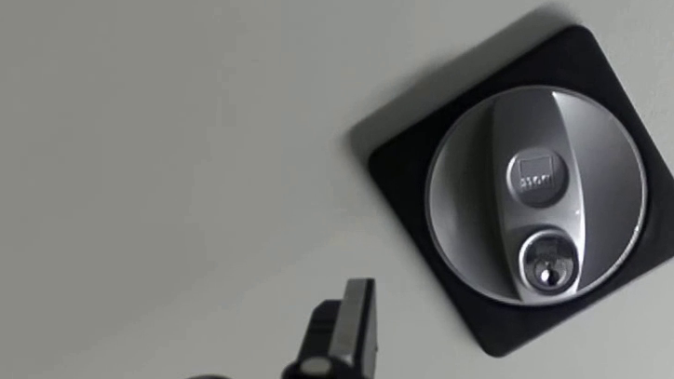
**The round silver knob at <536, 196> — how wide is it in reality? Reply in plain English.**
Probably around 7.4 cm.

**Give me the range from the camera to the round silver knob at <536, 196>. Reply in plain English.**
20.6 cm, roughly.

**What depth does the camera see the keyhole at <549, 273> at? Reply in plain English.**
Close to 21.0 cm.

**depth of the square black plate at <403, 167>
Reply in plain English.**
It's 21.6 cm away.

